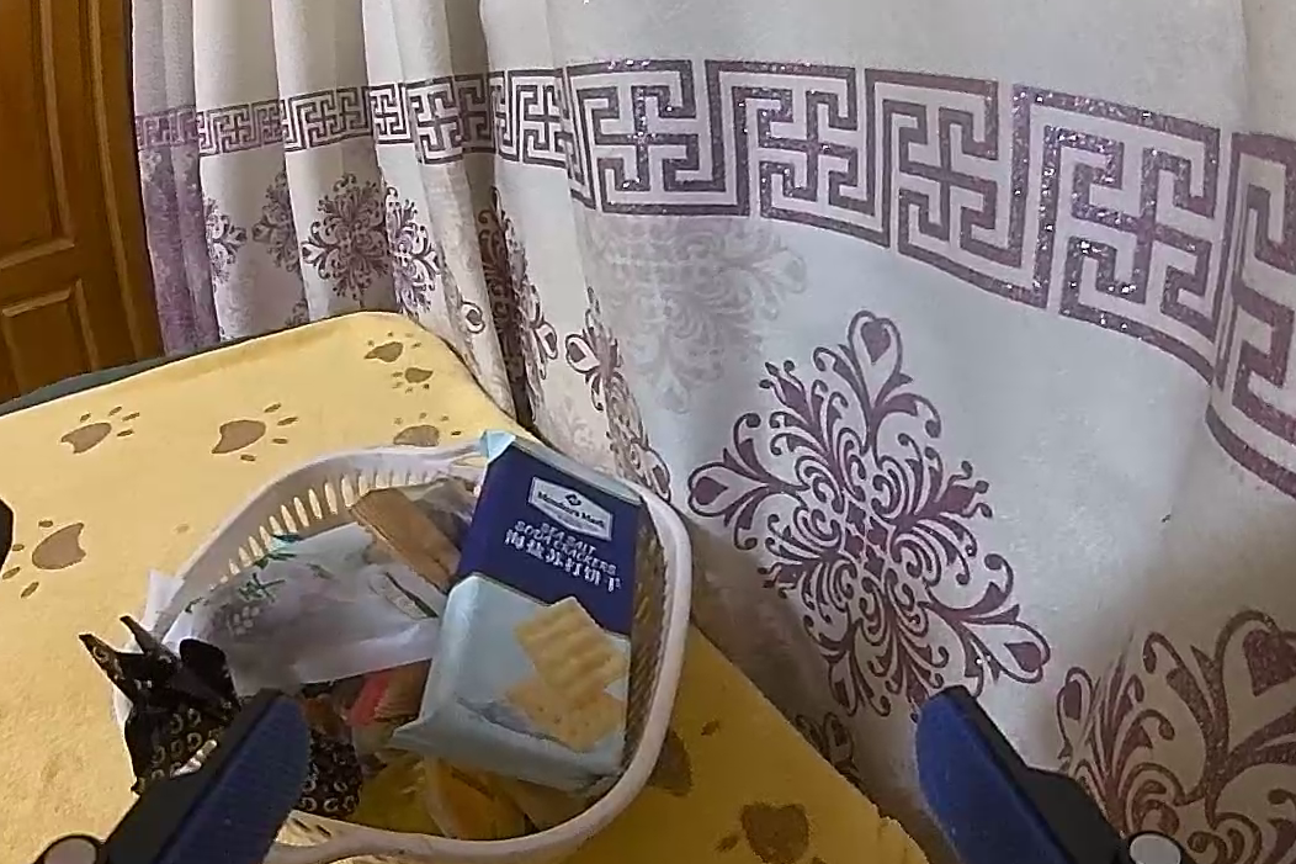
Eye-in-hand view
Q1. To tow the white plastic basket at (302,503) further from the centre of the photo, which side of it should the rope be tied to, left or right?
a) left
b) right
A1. a

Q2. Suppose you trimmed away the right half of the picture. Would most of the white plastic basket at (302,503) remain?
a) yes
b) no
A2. a

